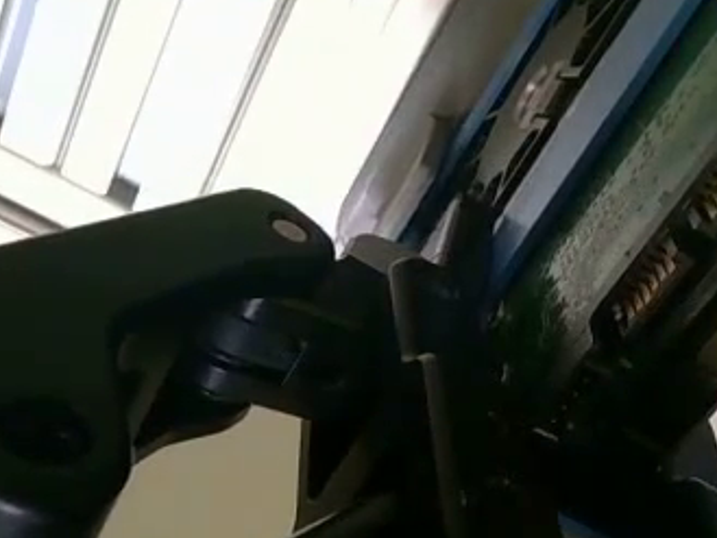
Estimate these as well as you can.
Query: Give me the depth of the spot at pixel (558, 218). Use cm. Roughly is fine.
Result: 13cm
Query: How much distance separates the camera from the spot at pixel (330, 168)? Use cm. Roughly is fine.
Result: 25cm
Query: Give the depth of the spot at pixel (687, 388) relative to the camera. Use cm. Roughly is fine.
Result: 10cm
